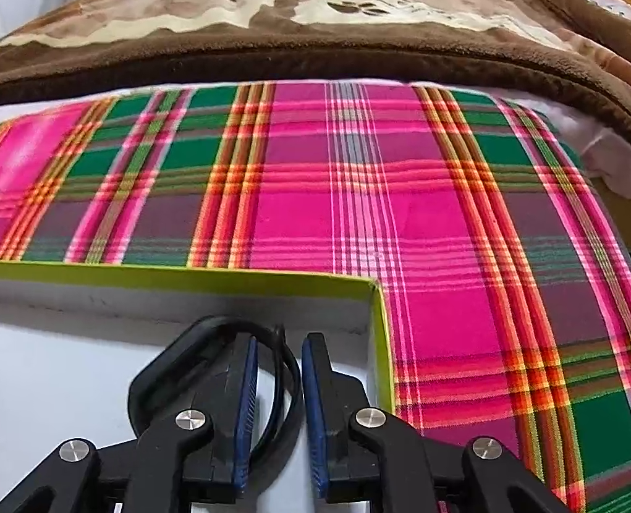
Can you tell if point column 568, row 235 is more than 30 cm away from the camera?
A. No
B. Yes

A.

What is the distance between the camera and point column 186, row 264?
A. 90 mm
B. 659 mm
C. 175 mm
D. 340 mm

C.

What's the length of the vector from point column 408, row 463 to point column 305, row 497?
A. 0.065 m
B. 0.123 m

A.

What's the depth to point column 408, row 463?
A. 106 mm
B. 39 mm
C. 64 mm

C.

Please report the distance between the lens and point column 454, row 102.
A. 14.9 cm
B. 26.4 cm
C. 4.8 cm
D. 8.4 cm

B.

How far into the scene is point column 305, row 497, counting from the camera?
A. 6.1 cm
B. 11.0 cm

B.

